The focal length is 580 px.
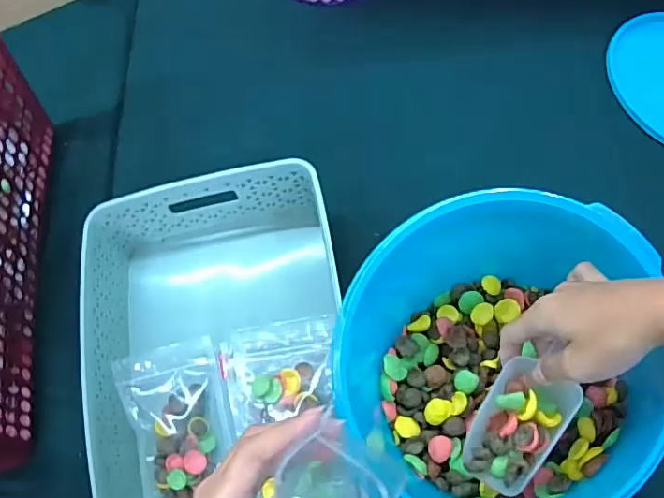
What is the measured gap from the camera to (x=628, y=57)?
0.54 meters

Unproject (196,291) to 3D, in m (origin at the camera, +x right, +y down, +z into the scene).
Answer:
(-0.129, 0.040, 0.539)

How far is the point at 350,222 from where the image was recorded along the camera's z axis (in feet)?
1.75

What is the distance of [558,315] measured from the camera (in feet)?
0.98

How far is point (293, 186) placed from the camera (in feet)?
1.71

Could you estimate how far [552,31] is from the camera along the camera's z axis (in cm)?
59.7

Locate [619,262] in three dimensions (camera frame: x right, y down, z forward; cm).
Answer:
(17.8, 0.7, 32.5)

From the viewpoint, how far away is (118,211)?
0.53 meters

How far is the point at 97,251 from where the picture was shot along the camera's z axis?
20.21 inches

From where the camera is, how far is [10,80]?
562mm

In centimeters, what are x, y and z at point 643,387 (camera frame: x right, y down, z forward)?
(21.7, 9.6, 35.1)

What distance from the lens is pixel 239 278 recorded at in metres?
0.54
